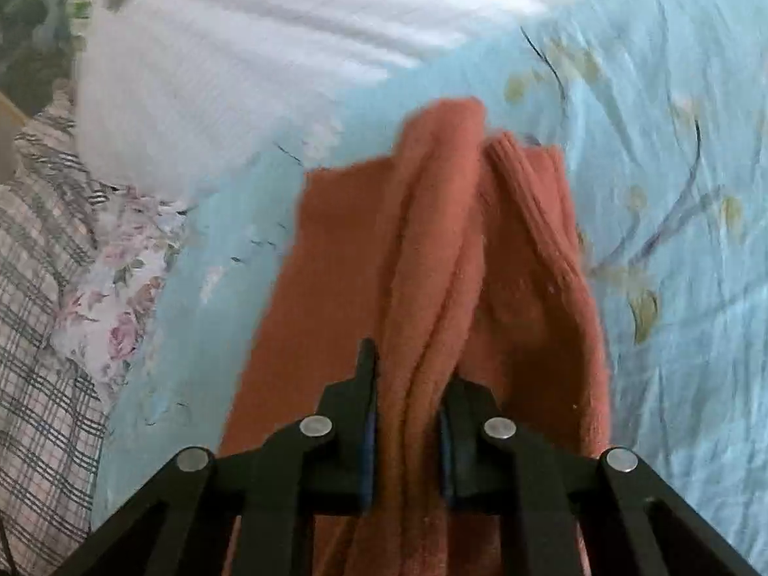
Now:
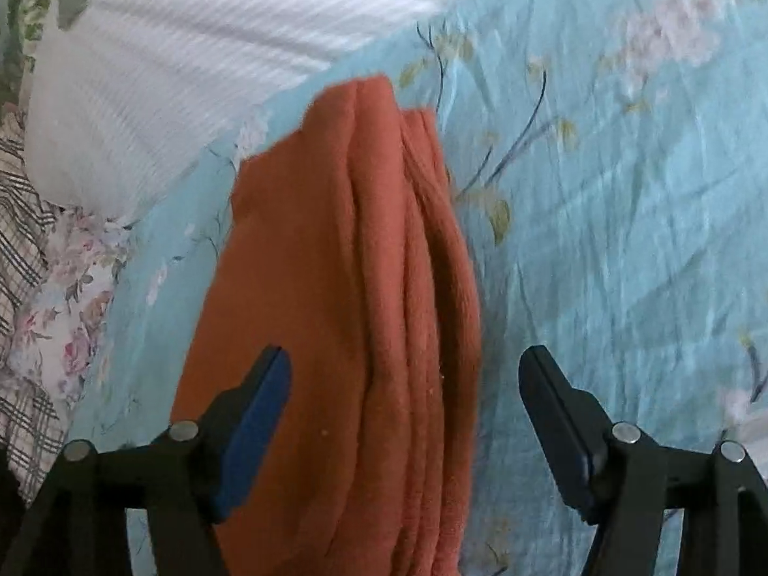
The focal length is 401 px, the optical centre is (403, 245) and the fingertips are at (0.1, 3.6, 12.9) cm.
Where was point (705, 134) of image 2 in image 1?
out of view
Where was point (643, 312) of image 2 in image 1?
out of view
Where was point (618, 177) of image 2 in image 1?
out of view
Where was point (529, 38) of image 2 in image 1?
[669, 70]
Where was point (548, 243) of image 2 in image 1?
[698, 353]
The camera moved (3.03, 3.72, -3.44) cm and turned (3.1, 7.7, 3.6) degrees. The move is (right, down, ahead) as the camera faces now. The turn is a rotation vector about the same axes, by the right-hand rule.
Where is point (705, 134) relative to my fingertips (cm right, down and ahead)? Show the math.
In image 1: out of view, so can't triangulate
Estimated depth ≈ 11.5 cm
Right of the camera ≈ 11.3 cm
Down from the camera ≈ -4.2 cm
Offset = (right, down, depth) − fingertips = (11.3, -4.2, 11.5) − (0.1, 3.6, 12.9) = (11.2, -7.8, -1.4) cm
Would closing now pinch that exact spot? no
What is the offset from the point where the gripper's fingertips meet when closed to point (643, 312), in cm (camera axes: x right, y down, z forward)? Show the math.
In image 1: out of view, so can't triangulate
Estimated depth ≈ 11.1 cm
Right of the camera ≈ 7.7 cm
Down from the camera ≈ 2.1 cm
Offset = (right, down, depth) − fingertips = (7.7, 2.1, 11.1) − (0.1, 3.6, 12.9) = (7.6, -1.5, -1.8) cm
Would closing now pinch that exact spot? no
